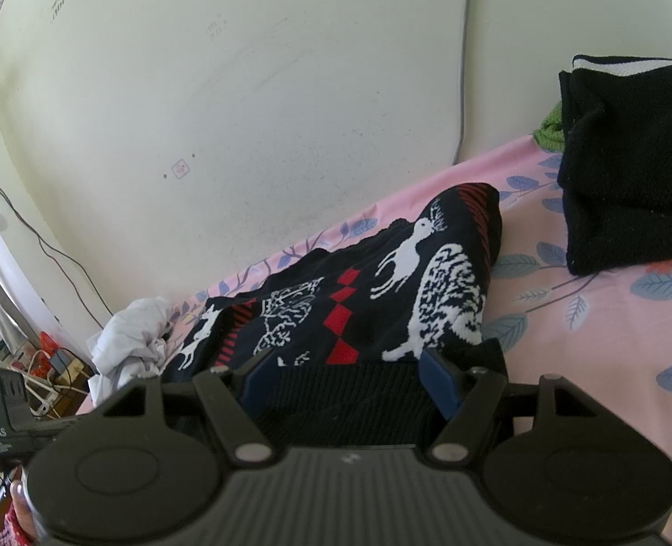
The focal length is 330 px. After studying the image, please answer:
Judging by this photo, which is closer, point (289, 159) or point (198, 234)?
point (289, 159)

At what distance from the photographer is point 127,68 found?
0.380 meters

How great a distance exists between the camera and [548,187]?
252 millimetres

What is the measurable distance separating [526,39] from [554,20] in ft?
0.152

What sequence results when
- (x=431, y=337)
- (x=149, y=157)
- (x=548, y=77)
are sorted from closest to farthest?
(x=431, y=337) < (x=548, y=77) < (x=149, y=157)

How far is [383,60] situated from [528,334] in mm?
317

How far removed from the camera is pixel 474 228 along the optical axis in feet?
0.627

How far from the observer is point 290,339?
0.241 m

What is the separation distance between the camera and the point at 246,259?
53.7 cm

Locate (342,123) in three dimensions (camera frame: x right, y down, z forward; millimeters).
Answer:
(7, -177, 372)

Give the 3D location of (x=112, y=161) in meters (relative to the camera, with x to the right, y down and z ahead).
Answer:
(-0.413, -0.204, 0.492)

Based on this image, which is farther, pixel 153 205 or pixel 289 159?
pixel 153 205

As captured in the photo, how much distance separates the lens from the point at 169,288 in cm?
64.1

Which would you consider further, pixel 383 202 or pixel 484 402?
pixel 383 202

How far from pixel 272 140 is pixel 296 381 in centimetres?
33.4

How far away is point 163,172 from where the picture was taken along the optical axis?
18.84 inches

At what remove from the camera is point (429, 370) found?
0.113 m

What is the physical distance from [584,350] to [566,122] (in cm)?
19.2

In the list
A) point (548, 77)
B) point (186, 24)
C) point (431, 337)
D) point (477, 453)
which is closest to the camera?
point (477, 453)

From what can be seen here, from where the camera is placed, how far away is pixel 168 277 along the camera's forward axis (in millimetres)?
621

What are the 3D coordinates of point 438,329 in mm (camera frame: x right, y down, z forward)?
(50, 27, 156)

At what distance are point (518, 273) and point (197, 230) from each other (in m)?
0.492

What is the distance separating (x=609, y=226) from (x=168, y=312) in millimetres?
659
